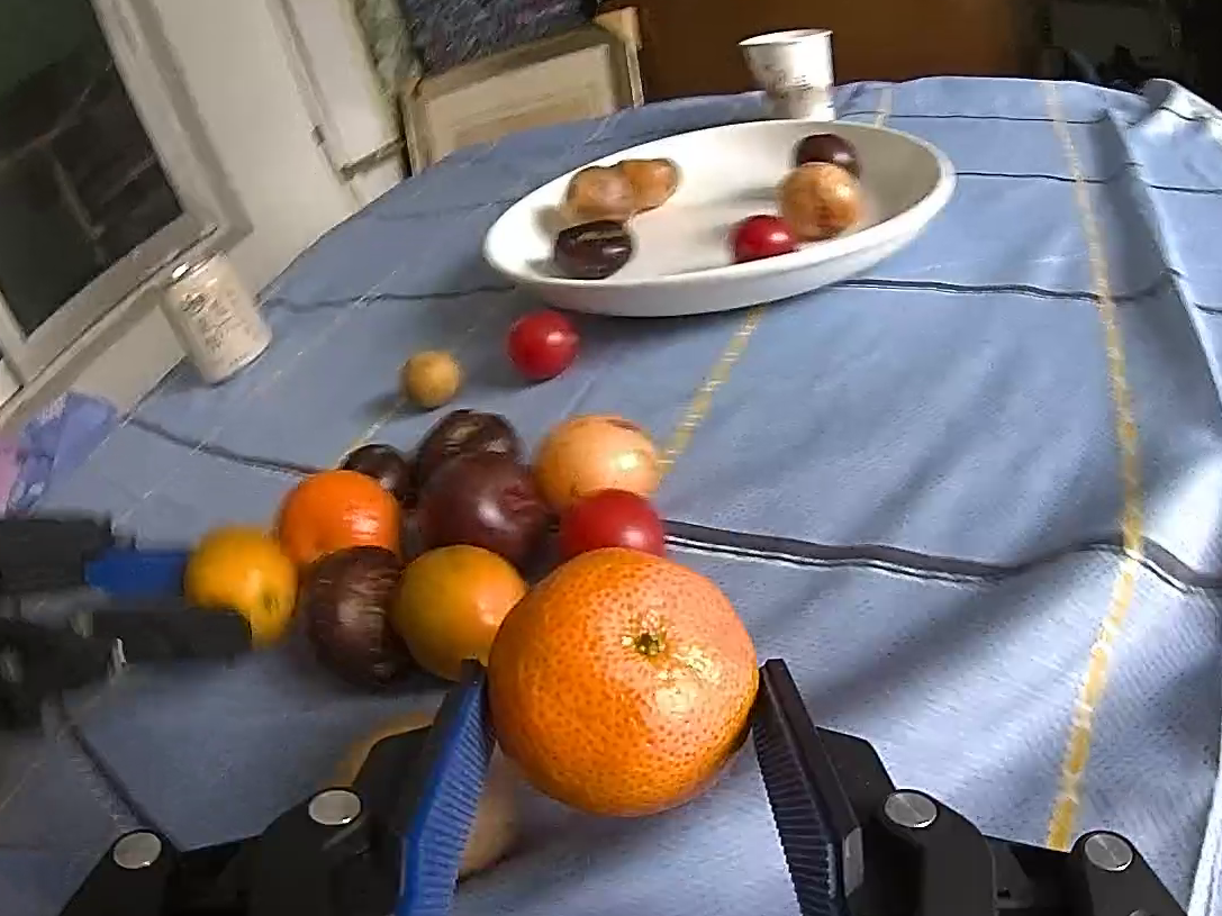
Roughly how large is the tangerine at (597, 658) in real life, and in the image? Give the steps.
Real span: about 4.3 cm
Endpoints: (531, 592), (714, 775)
Apparent span = sqrt((714 - 531)^2 + (775 - 592)^2) = 259 px
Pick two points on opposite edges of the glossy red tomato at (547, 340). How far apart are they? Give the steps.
Real span: about 3.0 cm
Endpoints: (512, 362), (572, 326)
Apparent span = sqrt((572 - 512)^2 + (362 - 326)^2) = 70 px
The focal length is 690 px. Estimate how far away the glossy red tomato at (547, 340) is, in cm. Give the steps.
Depth = focal length * real span / apparent span = 690 * 3.0 / 70 = 29.6 cm
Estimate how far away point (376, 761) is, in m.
0.09
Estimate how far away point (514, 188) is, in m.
0.58
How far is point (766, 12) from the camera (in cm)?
111.2
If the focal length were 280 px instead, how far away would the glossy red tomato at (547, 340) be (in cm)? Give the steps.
Depth = focal length * real span / apparent span = 280 * 3.0 / 70 = 12.0 cm
